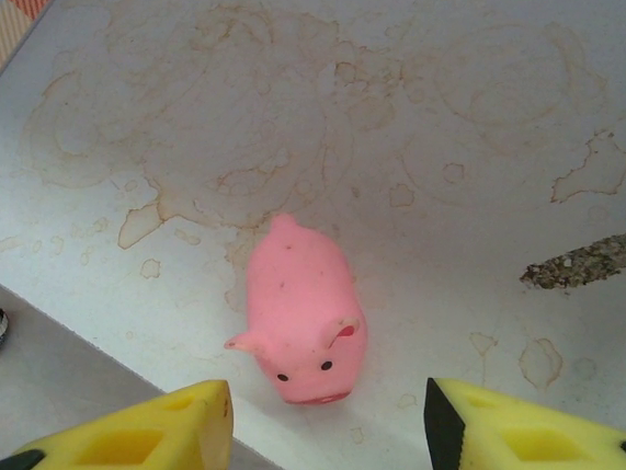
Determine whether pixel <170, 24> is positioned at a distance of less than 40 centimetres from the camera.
Yes.

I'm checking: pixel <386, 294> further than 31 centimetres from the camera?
No.

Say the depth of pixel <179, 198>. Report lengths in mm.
160 millimetres.

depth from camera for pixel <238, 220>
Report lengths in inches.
5.9 inches.

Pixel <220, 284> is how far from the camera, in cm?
14.3 centimetres.

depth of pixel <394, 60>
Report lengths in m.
0.153 metres.

